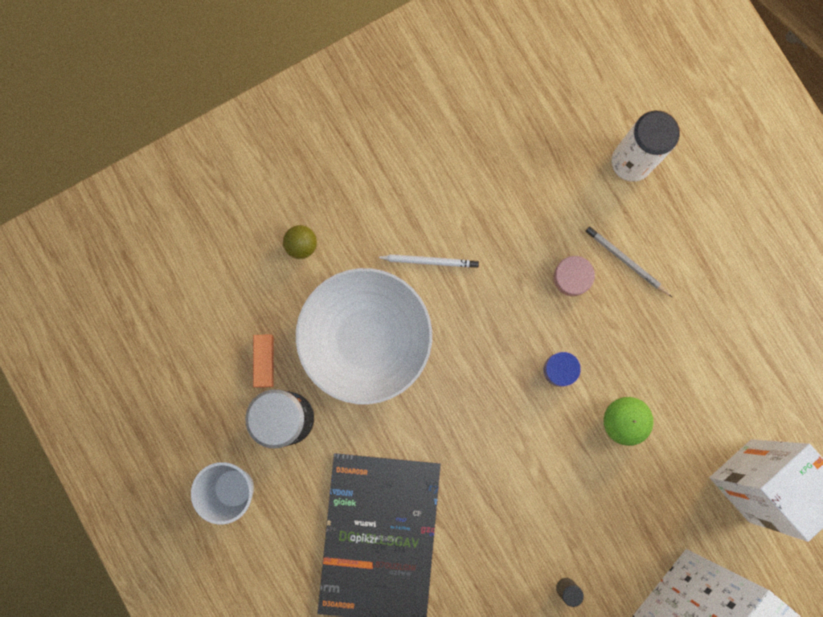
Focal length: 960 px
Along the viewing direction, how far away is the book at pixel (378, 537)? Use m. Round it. Around 1.17 meters
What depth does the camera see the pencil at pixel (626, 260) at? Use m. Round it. Around 1.21 meters
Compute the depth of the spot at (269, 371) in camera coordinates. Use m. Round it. Around 1.19 meters
